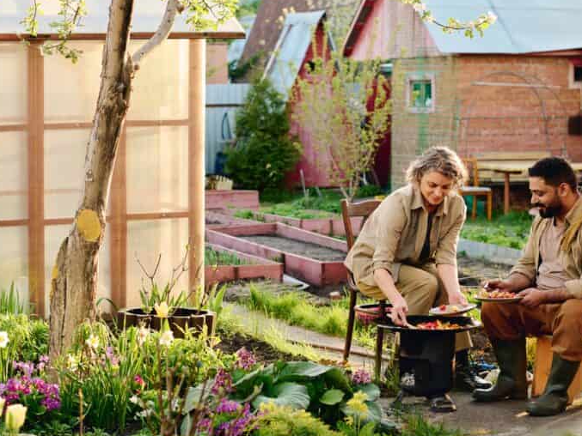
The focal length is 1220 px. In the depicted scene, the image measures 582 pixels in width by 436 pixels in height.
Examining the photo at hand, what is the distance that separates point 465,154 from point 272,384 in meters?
15.6

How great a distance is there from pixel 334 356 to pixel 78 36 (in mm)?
3196

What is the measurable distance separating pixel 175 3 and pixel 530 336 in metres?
2.85

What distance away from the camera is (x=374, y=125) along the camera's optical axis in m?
20.6

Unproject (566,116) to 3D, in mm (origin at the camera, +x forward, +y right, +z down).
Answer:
(21892, 4939, -1822)

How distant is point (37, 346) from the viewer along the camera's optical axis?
26.3ft

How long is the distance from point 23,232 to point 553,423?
4.79 metres

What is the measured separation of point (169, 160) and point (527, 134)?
12821 mm

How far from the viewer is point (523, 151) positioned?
21.6m

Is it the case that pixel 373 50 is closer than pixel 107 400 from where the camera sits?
No

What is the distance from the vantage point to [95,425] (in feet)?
20.3

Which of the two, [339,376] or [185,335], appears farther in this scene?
[185,335]

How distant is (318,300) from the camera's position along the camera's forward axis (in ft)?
37.1

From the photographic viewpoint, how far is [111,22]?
22.6 ft

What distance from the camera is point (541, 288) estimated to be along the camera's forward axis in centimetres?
692

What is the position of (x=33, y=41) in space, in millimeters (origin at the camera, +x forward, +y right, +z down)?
(9351, -1979, -1355)

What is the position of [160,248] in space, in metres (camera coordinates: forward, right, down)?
(9.97, -1.07, 0.25)

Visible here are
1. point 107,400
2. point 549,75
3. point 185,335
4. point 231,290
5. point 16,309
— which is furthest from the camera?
point 549,75

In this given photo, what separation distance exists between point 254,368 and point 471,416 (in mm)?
1236

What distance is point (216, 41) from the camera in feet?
102

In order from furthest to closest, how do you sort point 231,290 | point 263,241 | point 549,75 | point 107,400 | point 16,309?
point 549,75 → point 263,241 → point 231,290 → point 16,309 → point 107,400

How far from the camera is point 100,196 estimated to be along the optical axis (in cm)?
706

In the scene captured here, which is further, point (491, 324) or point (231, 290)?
point (231, 290)
